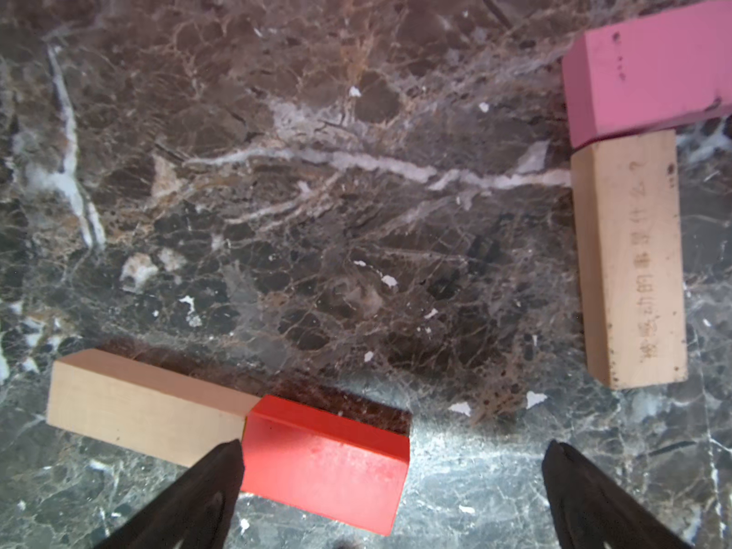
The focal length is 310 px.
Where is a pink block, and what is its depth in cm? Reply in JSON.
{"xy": [710, 60], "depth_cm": 9.0}
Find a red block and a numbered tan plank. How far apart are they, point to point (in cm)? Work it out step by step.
Red block: pixel (325, 464), depth ≈ 10.4 cm
Numbered tan plank: pixel (624, 172), depth ≈ 9.6 cm
Difference in the image plane ≈ 13.0 cm
Depth difference = 10.4 − 9.6 = 0.8 cm
Total distance = √(difference in the image plane² + depth difference²) = √(13.0² + 0.8²) = 13.0 cm
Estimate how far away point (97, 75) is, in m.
0.116
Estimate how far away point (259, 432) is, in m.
0.107
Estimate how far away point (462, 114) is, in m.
0.110
